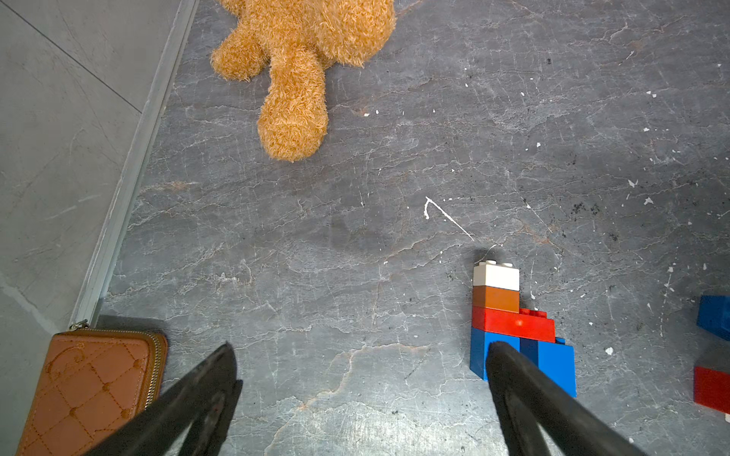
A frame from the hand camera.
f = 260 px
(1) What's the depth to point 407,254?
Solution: It's about 28.3 centimeters away.
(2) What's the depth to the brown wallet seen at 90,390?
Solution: It's about 22.8 centimeters away.
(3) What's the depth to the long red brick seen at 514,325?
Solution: It's about 23.4 centimeters away.
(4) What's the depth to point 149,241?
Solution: It's about 29.2 centimeters away.
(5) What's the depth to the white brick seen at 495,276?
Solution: It's about 24.5 centimeters away.
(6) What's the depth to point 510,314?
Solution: It's about 23.6 centimeters away.
